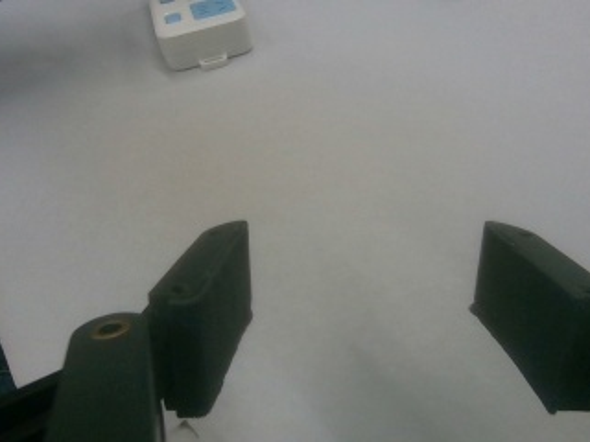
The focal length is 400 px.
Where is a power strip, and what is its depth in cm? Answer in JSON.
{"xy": [201, 30], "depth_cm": 30.4}
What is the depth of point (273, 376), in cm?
17.4
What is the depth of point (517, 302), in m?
0.091
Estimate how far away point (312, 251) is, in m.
0.213
